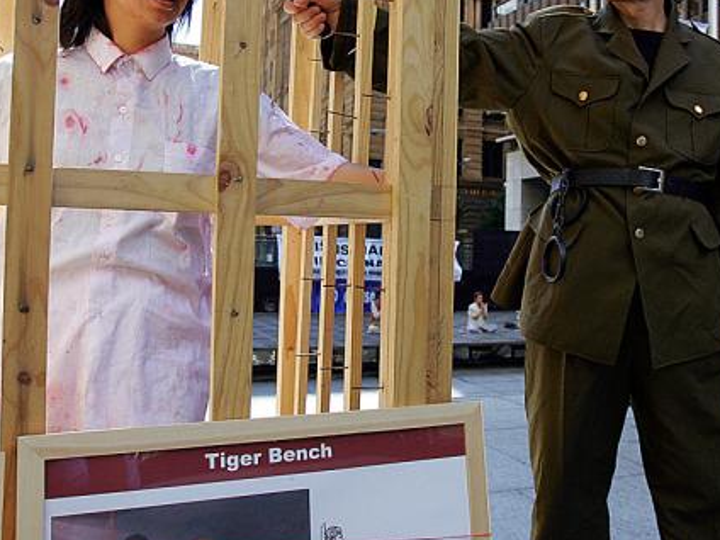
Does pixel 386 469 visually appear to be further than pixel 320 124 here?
No

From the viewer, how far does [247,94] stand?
5.03 ft

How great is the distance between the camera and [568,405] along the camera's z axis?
7.73 feet

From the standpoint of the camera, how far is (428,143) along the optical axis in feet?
5.51

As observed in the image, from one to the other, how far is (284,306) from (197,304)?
3.31 ft

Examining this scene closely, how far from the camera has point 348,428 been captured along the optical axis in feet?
4.75

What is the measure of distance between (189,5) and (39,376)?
934mm

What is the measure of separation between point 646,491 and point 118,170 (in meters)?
3.59

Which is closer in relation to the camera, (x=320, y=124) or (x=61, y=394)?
(x=61, y=394)

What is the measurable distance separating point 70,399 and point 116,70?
66 cm

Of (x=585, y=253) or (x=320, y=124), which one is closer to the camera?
(x=585, y=253)

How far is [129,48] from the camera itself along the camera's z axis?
5.94 ft

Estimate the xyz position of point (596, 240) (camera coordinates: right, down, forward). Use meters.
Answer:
(0.65, -0.08, 2.31)

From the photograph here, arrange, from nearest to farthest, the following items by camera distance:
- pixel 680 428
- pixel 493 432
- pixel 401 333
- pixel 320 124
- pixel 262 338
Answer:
pixel 401 333 < pixel 680 428 < pixel 320 124 < pixel 493 432 < pixel 262 338

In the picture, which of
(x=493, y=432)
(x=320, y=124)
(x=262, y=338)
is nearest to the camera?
(x=320, y=124)

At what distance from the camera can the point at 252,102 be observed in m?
1.53

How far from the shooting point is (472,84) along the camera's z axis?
2260 mm

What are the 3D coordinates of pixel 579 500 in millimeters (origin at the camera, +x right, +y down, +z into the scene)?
(613, 638, 2392)

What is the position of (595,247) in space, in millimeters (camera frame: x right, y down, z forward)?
(643, -63, 2308)

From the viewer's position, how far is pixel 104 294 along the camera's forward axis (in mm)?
1704

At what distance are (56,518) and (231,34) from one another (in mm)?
822

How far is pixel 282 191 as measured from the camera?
63.1 inches

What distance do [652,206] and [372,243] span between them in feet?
28.5
